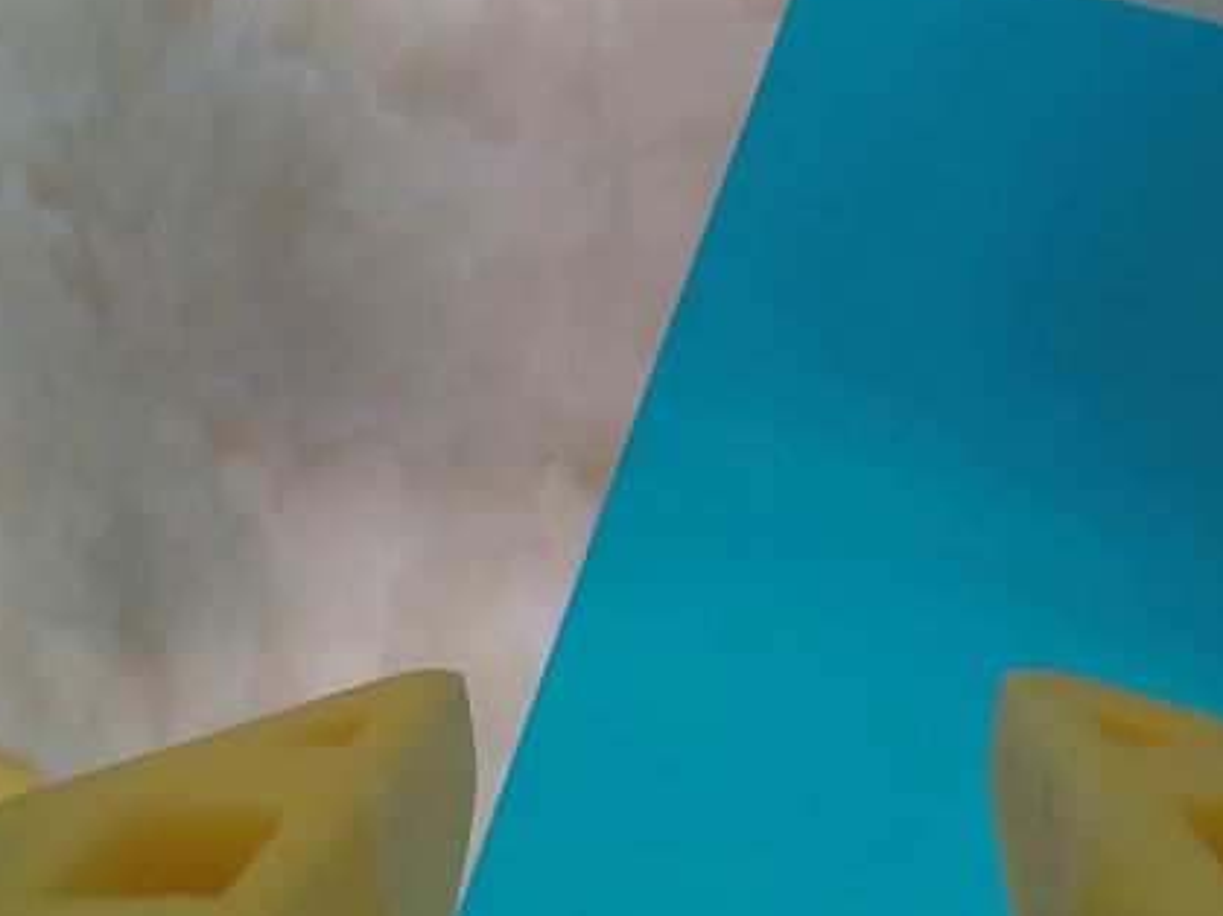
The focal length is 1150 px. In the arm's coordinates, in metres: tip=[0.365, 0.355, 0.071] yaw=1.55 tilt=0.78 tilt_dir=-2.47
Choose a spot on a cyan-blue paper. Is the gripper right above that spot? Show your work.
Cyan-blue paper: pixel (1093, 310)
Where the gripper would land: (983, 623)
Error right in the picture ≈ 0.015 m
Error up in the picture ≈ 0.037 m
Picture right, in the arm's axes = (cos(yaw), sin(yaw)) = (cos(1.55), sin(1.55)) = (0.021, 1.000)
Picture up, in the arm's axes = (-sin(yaw), cos(yaw)) = (-1.000, 0.021)
Move = error right × picture right + error up × picture up = 0.015 × (0.021, 1.000) + 0.037 × (-1.000, 0.021) = (-0.037, 0.016) m
New position = tip + move = (0.365, 0.355) + (-0.037, 0.016) = (0.328, 0.371) m
Length of the move = √((-0.037)² + 0.016²) = 0.040 m
Lined up (within 0.02 m)? 0.040 ≥ 0.02, so no
